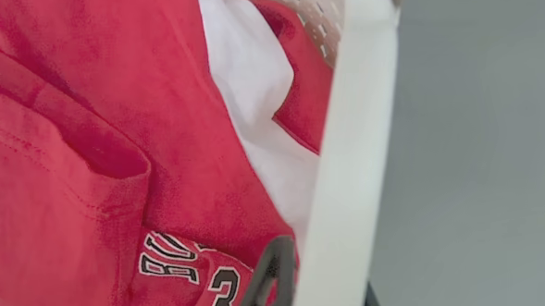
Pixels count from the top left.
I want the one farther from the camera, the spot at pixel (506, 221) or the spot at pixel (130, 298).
the spot at pixel (506, 221)

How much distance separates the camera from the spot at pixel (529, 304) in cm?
about 20.0 cm

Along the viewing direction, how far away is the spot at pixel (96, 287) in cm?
about 17.5 cm

